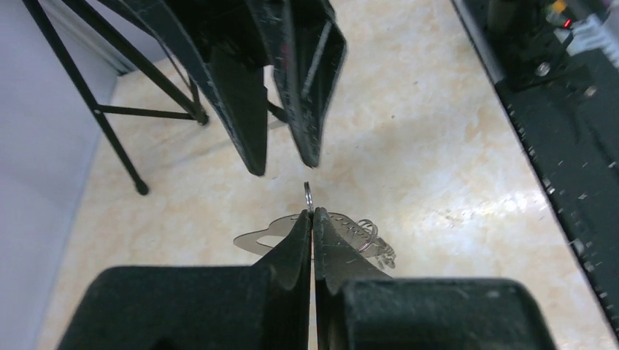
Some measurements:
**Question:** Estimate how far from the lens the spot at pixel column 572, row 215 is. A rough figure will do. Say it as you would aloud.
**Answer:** Thirty centimetres

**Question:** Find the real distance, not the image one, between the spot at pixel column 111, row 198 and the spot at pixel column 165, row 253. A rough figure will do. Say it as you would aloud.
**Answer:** Nineteen centimetres

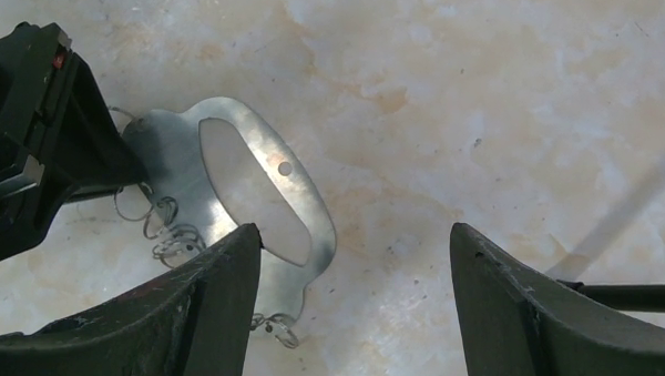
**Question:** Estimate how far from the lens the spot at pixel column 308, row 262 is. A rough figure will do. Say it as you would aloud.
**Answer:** Twenty-eight centimetres

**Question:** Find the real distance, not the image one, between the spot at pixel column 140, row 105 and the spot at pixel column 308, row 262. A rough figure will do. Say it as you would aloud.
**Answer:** Fourteen centimetres

